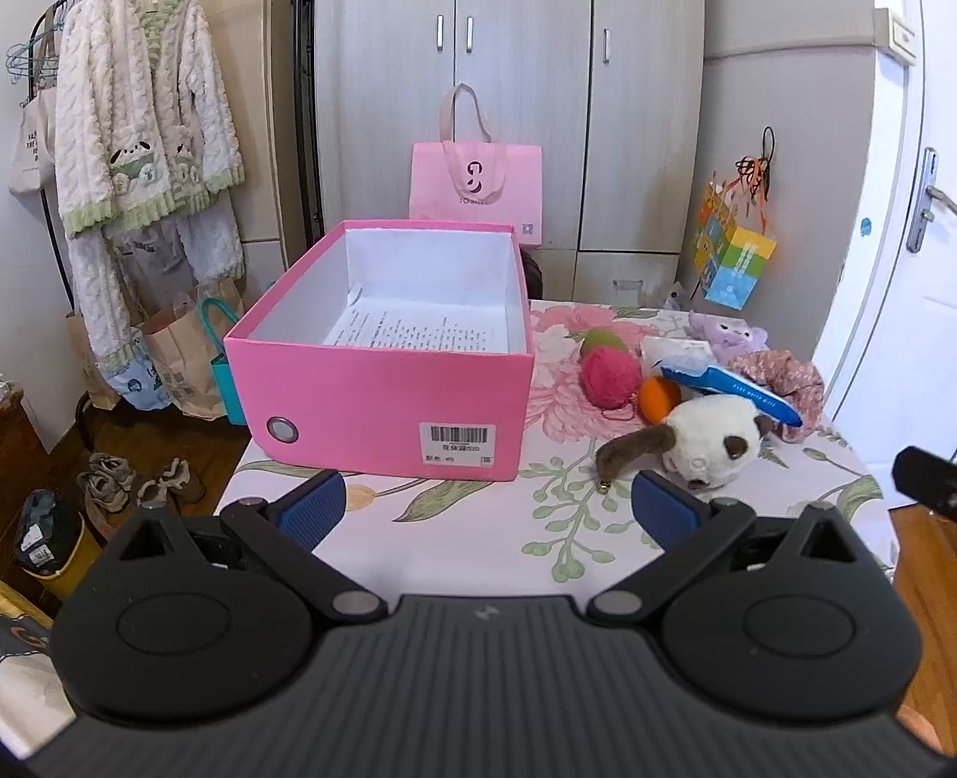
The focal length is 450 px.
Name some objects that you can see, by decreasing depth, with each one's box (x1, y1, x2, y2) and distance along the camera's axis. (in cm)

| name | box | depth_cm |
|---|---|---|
| pink tote bag | [409, 83, 542, 245] | 99.2 |
| brown paper bag | [144, 279, 243, 420] | 96.5 |
| colorful paper bag | [694, 178, 776, 310] | 80.4 |
| purple plush toy | [689, 312, 768, 366] | 45.2 |
| pink yarn ball | [581, 346, 641, 410] | 38.5 |
| orange ball | [637, 376, 681, 424] | 36.2 |
| pink scrunchie | [727, 350, 824, 442] | 34.7 |
| blue plastic packet | [659, 356, 803, 427] | 32.5 |
| pink cardboard box | [225, 220, 534, 481] | 25.7 |

